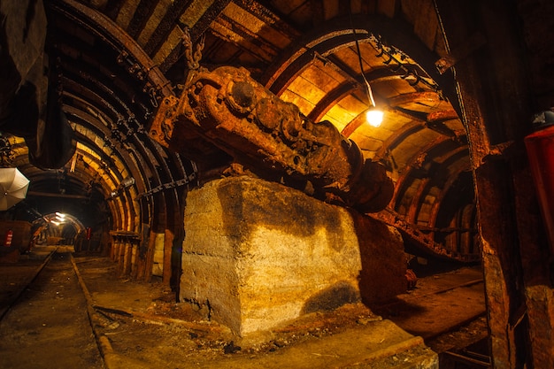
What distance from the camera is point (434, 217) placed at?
31.6 feet

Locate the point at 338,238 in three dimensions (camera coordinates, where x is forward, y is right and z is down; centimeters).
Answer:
(423, 99, 87)

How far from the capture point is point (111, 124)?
732 cm

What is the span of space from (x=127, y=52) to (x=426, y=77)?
4.94 m

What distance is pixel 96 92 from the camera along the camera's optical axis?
6.18 metres

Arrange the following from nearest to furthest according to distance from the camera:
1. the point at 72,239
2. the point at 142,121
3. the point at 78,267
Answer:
the point at 142,121 → the point at 78,267 → the point at 72,239

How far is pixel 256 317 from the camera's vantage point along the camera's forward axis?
309 centimetres

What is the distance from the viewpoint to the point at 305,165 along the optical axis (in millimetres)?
3779

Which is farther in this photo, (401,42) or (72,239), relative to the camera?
(72,239)

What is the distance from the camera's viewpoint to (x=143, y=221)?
331 inches

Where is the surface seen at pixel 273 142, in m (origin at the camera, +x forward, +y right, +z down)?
(3.40, -0.04, -0.55)

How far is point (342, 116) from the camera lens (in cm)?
656

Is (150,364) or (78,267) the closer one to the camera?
(150,364)

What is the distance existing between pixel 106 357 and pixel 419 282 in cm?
706

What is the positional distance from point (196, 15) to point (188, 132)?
5.91 ft

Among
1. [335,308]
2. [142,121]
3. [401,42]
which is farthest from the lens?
[142,121]

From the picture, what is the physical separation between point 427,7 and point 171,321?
4.71 metres

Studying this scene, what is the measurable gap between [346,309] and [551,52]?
12.1 ft

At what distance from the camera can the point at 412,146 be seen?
820cm

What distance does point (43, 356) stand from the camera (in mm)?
2969

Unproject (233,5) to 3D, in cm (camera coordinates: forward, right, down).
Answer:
(369, -61, -251)

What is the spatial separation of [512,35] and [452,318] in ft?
12.9

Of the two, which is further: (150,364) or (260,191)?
(260,191)
